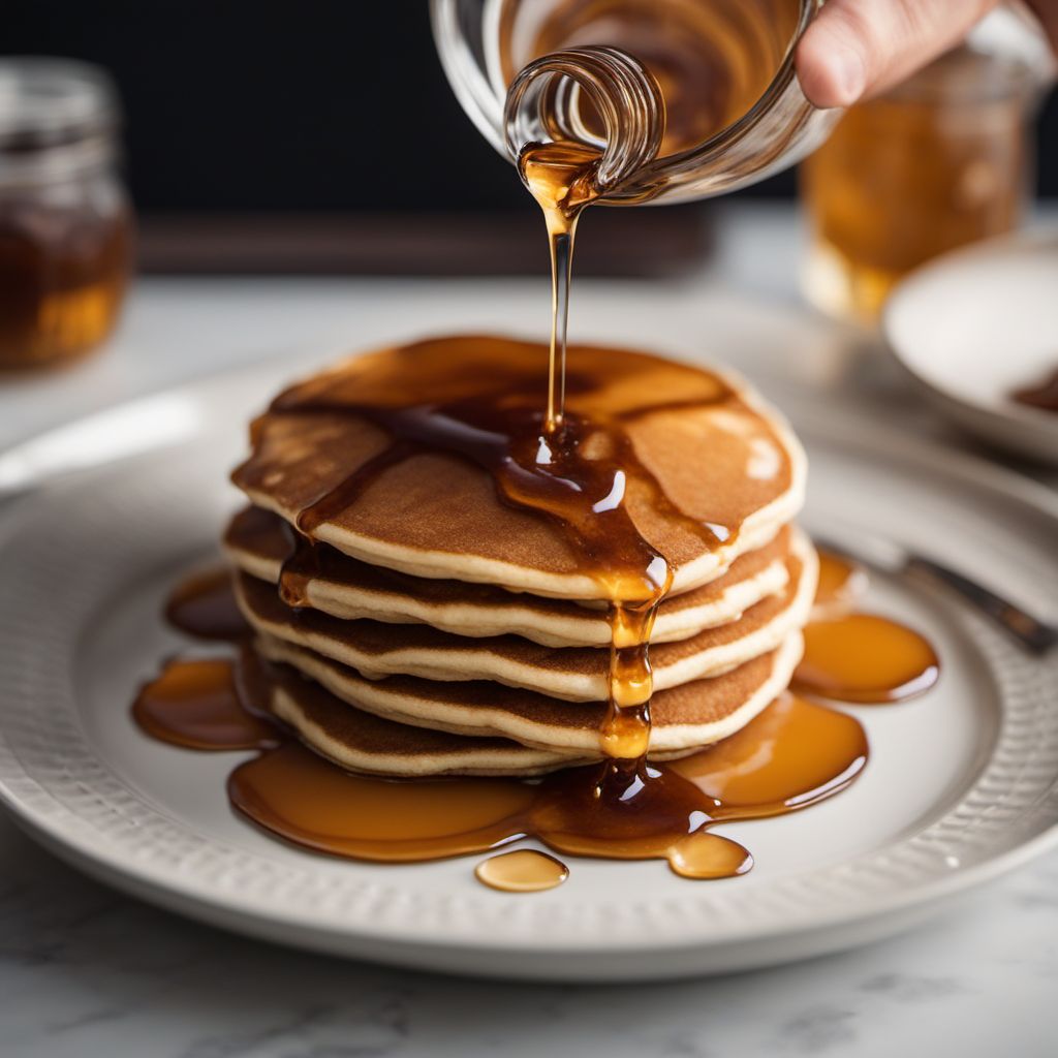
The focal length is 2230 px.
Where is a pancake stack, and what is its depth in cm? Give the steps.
Pixel: (508, 579)
Edge pixels: (237, 574), (812, 554)
Apparent span = √((812 − 237)² + (574 − 554)²) = 575 px
Actual span ≈ 11.9 cm
Depth = focal length × actual span ÷ apparent span = 2230 × 11.9 ÷ 575 = 46.2 cm
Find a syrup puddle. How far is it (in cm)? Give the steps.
Pixel: (552, 803)
Edge pixels: (151, 734), (863, 758)
Apparent span = √((863 − 151)² + (758 − 734)²) = 712 px
Actual span ≈ 14.4 cm
Depth = focal length × actual span ÷ apparent span = 2230 × 14.4 ÷ 712 = 45.1 cm
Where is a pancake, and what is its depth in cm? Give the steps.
Pixel: (523, 653)
Edge pixels: (260, 631), (806, 619)
Apparent span = √((806 − 260)² + (631 − 619)²) = 546 px
Actual span ≈ 11.1 cm
Depth = focal length × actual span ÷ apparent span = 2230 × 11.1 ÷ 546 = 45.3 cm
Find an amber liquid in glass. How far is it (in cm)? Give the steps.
Pixel: (914, 181)
Edge pixels: (808, 296), (1014, 73)
Apparent span = √((1014 − 808)² + (296 − 73)²) = 304 px
Actual span ≈ 9.3 cm
Depth = focal length × actual span ÷ apparent span = 2230 × 9.3 ÷ 304 = 68.2 cm
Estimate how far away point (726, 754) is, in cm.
46.2
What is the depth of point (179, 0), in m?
0.859
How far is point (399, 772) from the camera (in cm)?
45.0
